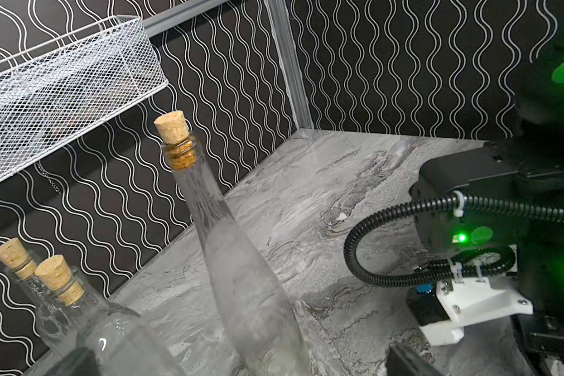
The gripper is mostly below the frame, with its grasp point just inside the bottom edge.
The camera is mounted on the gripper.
How far ahead of your fingertips is the cork at (52, 271), counting only the way the gripper faces? Write numbers in words.
Answer:
Five inches.
Is the bottle at (255, 311) less than 5 inches away from the gripper tips or not?
Answer:
No.
Is the cork at (52, 271) left or right of the robot hand?
Answer:
Left.
